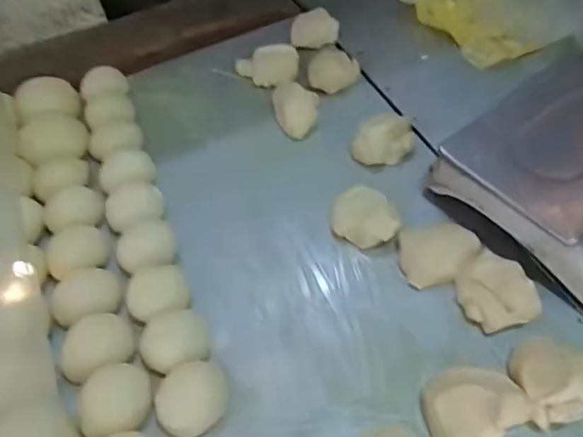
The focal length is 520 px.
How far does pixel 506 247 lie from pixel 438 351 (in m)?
0.188

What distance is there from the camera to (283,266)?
775 mm

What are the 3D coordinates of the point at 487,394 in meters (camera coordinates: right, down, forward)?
(0.222, 0.199, 0.583)

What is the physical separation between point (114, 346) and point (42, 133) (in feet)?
1.506

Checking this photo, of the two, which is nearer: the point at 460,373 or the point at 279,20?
the point at 460,373

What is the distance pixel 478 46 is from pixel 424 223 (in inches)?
17.61

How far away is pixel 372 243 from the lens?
0.758 metres

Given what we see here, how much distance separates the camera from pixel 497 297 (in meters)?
0.683

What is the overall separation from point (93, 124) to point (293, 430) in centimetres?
67.3

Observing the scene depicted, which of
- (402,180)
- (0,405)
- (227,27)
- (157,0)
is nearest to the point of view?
(0,405)

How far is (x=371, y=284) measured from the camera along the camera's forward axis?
2.422ft

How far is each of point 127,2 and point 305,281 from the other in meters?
0.920

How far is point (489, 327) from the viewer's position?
26.51 inches

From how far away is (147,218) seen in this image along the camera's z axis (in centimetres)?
81.8

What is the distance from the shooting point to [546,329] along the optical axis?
0.654 meters

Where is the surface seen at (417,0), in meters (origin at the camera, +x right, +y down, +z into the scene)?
(0.263, -0.458, 1.081)

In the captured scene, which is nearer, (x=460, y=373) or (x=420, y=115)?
(x=460, y=373)

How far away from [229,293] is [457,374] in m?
0.328

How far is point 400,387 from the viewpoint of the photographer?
2.123 ft

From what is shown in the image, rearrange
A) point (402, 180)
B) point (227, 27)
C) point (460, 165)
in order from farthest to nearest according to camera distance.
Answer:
1. point (227, 27)
2. point (402, 180)
3. point (460, 165)

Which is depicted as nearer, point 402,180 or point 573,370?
point 573,370

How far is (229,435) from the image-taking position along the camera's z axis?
61.8 centimetres

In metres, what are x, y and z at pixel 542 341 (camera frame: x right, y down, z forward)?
(0.312, 0.153, 0.641)
